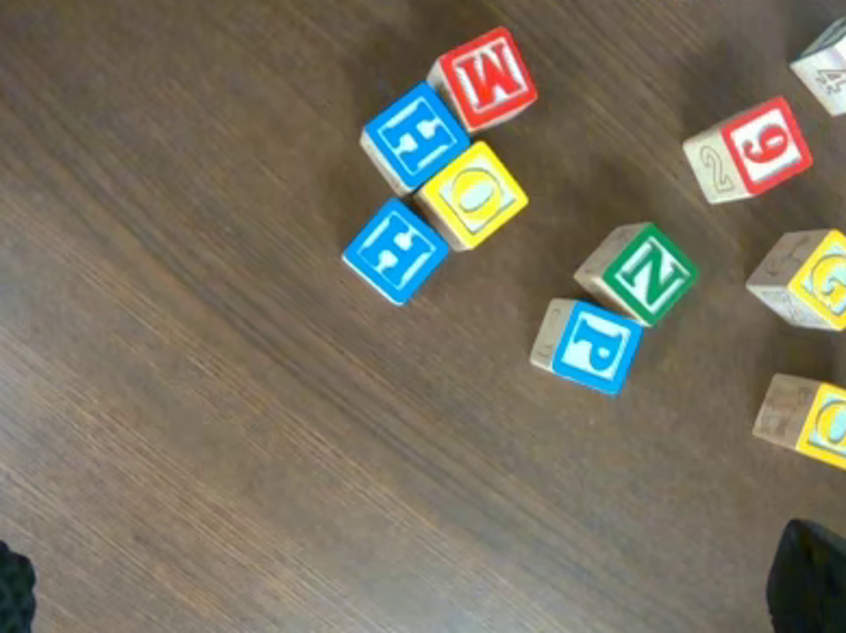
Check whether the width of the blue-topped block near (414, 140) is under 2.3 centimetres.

Nope

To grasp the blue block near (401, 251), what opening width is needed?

3.0 centimetres

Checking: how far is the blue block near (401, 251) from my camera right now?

27.1 centimetres

